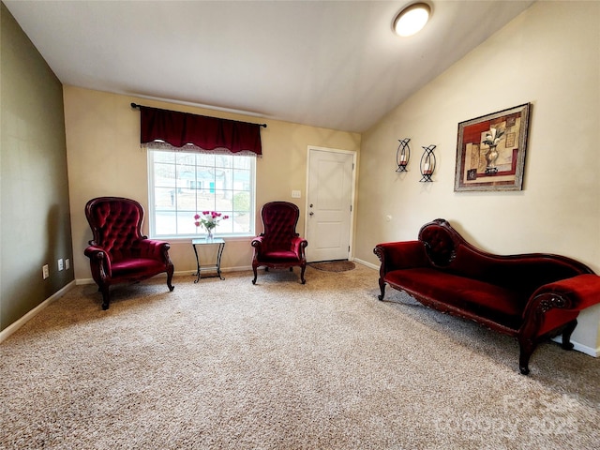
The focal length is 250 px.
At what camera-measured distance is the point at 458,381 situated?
64.1 inches

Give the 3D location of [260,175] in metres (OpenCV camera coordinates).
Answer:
(-0.62, -0.77, 3.91)

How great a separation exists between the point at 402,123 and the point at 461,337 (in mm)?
2885

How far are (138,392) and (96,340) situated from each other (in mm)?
830

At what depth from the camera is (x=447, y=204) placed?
9.92ft

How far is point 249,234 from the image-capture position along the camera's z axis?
4.00 meters

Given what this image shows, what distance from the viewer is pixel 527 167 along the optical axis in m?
2.29

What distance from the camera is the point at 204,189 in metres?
3.72

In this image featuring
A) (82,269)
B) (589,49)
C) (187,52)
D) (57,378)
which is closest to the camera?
(57,378)

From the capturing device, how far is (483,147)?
8.63ft

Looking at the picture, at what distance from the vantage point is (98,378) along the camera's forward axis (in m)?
1.57

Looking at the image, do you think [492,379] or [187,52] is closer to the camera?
[492,379]

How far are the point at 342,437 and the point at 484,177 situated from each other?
2706mm

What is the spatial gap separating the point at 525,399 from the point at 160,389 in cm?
218

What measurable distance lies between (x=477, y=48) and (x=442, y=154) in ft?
3.62

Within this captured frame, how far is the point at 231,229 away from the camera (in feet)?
12.9

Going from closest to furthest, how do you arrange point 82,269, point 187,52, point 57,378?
1. point 57,378
2. point 187,52
3. point 82,269

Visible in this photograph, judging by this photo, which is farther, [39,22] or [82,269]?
[82,269]

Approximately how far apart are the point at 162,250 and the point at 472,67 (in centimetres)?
403

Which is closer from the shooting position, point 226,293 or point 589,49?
point 589,49

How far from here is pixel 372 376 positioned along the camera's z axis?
1648 mm

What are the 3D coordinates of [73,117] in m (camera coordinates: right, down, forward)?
(-2.69, -1.28, 2.97)

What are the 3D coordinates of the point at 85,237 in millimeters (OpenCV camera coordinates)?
(-2704, 160, 3160)
